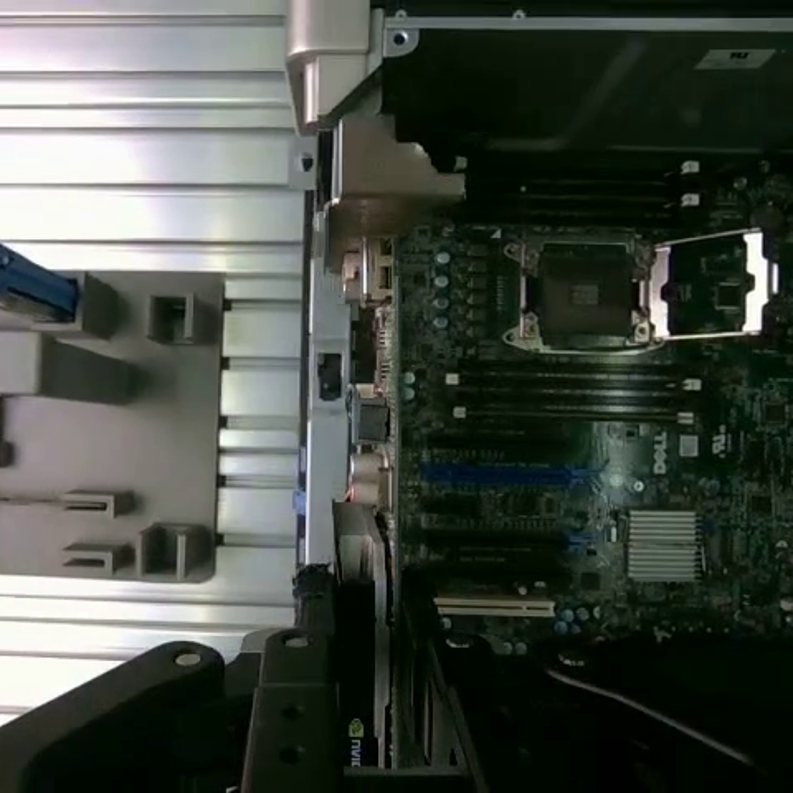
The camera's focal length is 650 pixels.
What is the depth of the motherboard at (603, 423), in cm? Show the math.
True size ≈ 26.0 cm
Edges: (596, 227), (611, 635)
Size in pixels = √((611 - 596)² + (635 - 227)²) = 408 px
Distance = focal length × true size / size in pixels = 650 × 26.0 / 408 = 41.4 cm
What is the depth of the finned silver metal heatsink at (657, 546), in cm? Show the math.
True size ≈ 4.6 cm
Edges: (626, 546), (701, 546)
Size in pixels = 701 - 626 = 75 px
Distance = focal length × true size / size in pixels = 650 × 4.6 / 75 = 39.9 cm
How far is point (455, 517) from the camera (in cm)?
41.5
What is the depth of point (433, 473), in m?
0.415
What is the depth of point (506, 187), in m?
0.418
